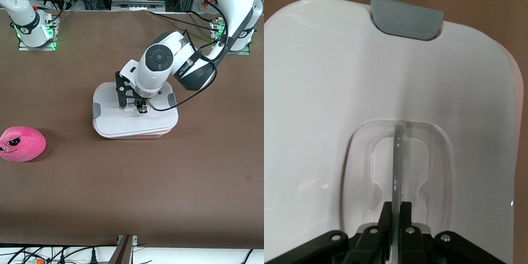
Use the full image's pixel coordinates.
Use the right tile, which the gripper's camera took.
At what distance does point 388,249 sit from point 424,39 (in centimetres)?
18.3

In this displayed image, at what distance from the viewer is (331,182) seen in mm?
193

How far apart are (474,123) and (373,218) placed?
0.13m

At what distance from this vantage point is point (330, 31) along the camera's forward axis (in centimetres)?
19.7

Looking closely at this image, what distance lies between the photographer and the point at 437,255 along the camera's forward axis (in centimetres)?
10.5

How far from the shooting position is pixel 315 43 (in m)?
0.19

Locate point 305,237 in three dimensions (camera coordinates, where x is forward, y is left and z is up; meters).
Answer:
(0.181, 0.075, -0.088)

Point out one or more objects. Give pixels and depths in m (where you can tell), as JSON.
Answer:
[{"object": "lid", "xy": [315, 110], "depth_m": 0.193}, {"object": "thin clear handle", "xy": [397, 165]}]

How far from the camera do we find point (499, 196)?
20.4cm

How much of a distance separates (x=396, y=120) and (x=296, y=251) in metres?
0.13

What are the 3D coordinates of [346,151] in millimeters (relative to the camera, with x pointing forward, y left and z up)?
(198, 45, -18)

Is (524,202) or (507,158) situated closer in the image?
(507,158)

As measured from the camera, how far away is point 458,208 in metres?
0.20

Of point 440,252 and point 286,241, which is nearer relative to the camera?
point 440,252

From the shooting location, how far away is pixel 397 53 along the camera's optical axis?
8.17 inches

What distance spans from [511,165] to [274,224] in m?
0.22

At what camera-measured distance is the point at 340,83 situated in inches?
7.84

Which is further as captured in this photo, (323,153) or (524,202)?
(524,202)
